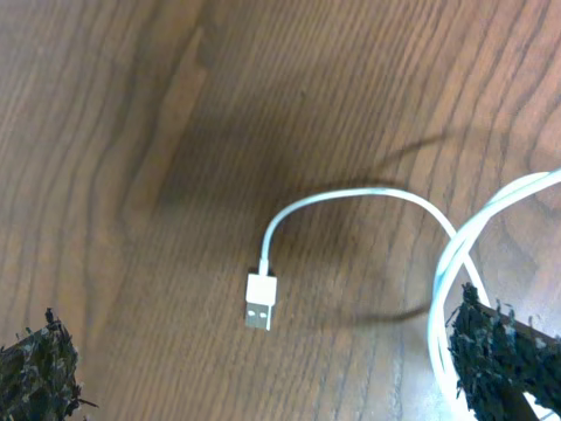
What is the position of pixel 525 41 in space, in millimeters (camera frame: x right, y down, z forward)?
(109, -75, 176)

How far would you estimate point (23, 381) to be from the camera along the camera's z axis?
0.072 meters

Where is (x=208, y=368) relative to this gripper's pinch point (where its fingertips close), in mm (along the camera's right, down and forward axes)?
(-30, 47, 99)

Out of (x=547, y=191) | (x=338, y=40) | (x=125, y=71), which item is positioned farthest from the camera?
(x=125, y=71)

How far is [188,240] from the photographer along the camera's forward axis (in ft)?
0.657

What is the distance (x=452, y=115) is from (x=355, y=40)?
0.194 ft

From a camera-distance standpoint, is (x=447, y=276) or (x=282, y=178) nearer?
(x=447, y=276)

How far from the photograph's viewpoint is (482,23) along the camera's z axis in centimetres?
18.0

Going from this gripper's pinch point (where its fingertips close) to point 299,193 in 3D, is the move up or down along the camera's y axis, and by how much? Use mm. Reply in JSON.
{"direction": "up", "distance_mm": 43}

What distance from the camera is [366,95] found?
18.8 centimetres

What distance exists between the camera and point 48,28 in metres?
0.228

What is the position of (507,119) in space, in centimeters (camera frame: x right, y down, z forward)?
(10.1, -4.0, 17.6)

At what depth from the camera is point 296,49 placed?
19.6 cm

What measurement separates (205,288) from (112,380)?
0.249 ft

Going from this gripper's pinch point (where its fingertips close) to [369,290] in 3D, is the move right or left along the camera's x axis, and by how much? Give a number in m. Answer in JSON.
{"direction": "right", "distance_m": 0.049}

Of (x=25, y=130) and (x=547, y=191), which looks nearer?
(x=547, y=191)

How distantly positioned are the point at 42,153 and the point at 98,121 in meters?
0.044

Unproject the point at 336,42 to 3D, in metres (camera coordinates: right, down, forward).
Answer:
(0.028, -0.084, 0.192)

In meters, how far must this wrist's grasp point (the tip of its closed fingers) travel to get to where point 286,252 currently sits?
0.097

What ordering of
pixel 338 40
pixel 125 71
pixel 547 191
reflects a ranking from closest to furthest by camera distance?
pixel 547 191
pixel 338 40
pixel 125 71

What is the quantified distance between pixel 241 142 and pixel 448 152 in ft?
0.326

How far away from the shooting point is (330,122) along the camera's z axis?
19.0cm

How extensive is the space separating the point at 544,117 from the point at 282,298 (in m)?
0.142

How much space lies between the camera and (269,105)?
197 millimetres

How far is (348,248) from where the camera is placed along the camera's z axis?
0.185 meters

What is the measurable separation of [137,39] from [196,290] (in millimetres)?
149

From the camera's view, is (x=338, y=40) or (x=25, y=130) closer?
(x=338, y=40)
